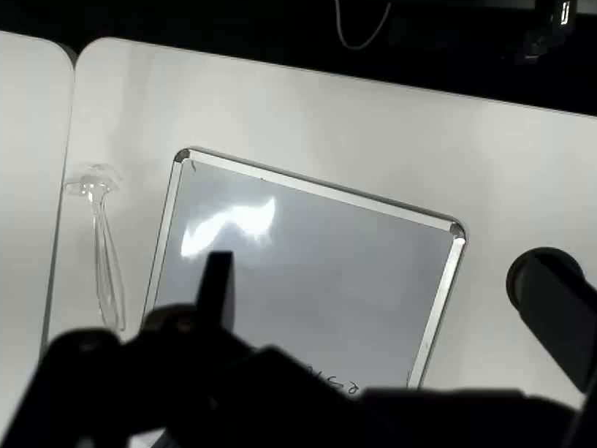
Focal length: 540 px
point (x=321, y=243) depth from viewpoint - 64.2cm
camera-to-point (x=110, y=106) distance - 66.3cm
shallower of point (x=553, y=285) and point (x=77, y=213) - point (x=553, y=285)
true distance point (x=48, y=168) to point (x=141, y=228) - 13.8cm
